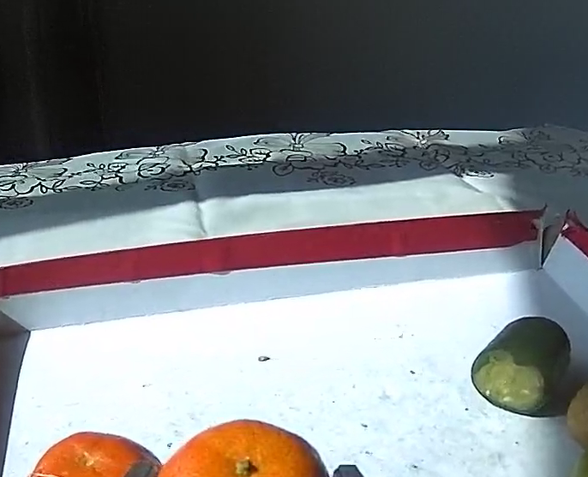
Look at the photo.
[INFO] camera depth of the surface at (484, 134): 61.8 cm
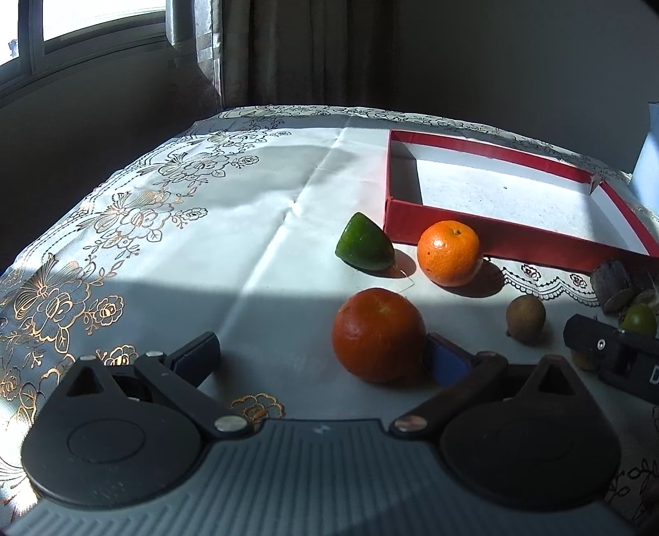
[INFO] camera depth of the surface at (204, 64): 56.4 cm
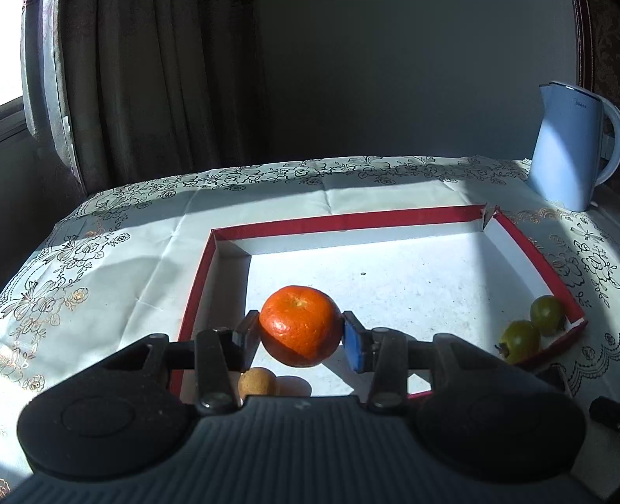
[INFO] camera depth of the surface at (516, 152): 106.8 cm
